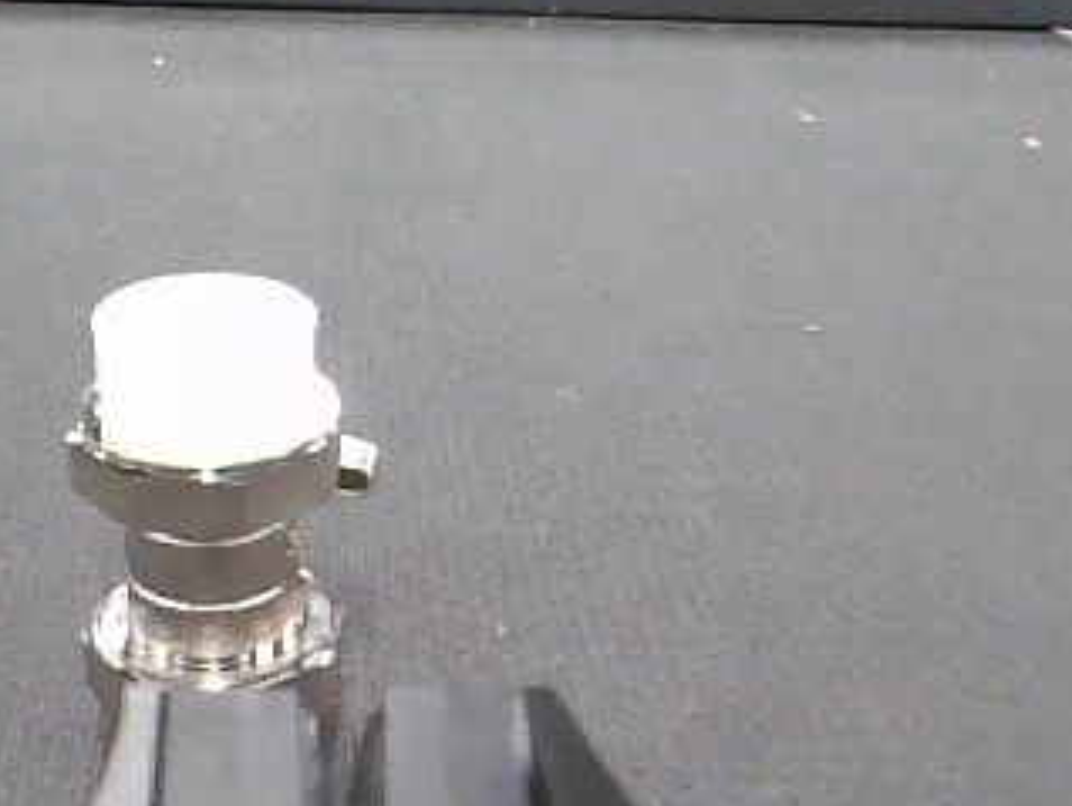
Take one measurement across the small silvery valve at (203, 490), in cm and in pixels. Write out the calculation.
Actual size ≈ 4.5 cm
Endpoints: (76, 482), (328, 498)
Apparent size = √((328 - 76)² + (498 - 482)²) = 253 px
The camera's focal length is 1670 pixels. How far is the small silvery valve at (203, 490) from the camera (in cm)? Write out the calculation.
Depth = focal length × actual size / apparent size = 1670 × 4.5 / 253 = 29.7 cm
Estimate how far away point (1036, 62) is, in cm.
84.6
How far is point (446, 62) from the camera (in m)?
0.820
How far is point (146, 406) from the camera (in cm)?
28.3
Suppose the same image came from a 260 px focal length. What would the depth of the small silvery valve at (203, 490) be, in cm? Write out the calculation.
Depth = focal length × actual size / apparent size = 260 × 4.5 / 253 = 4.6 cm
